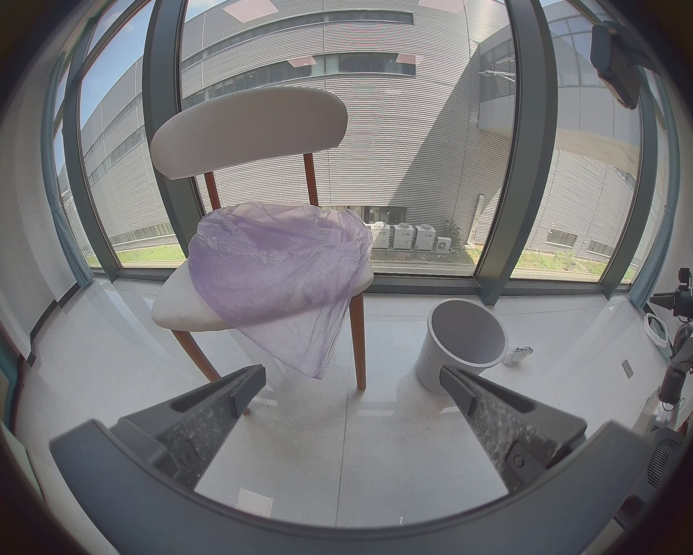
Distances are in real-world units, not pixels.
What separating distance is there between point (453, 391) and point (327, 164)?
0.77m

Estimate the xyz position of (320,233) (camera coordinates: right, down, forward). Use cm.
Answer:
(-4.8, -8.2, 34.2)

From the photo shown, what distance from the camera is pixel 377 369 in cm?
59.0

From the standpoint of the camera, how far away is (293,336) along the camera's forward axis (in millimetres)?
228

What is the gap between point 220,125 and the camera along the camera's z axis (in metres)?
0.30

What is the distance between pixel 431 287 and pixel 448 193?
427mm

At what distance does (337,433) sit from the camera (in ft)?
1.41

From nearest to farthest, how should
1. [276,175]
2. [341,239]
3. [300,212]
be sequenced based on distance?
[341,239]
[300,212]
[276,175]

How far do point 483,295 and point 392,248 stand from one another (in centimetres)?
51.3

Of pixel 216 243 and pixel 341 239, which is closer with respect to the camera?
pixel 216 243

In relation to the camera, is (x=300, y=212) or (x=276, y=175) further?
(x=276, y=175)

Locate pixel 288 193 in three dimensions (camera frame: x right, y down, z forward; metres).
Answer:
(-0.242, -0.348, 0.726)

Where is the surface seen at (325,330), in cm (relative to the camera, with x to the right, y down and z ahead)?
(-2.8, 6.8, 23.7)

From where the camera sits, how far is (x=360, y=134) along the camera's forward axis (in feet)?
1.91

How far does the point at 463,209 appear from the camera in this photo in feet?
2.31

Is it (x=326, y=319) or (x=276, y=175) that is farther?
(x=276, y=175)

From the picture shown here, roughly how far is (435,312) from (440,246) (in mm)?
447

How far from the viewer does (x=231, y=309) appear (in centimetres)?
22.0

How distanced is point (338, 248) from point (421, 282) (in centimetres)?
67.8

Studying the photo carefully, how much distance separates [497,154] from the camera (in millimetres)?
539

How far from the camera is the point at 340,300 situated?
0.844 ft

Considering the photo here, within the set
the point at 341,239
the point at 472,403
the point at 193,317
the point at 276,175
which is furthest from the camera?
the point at 276,175

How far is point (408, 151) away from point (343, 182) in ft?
0.90
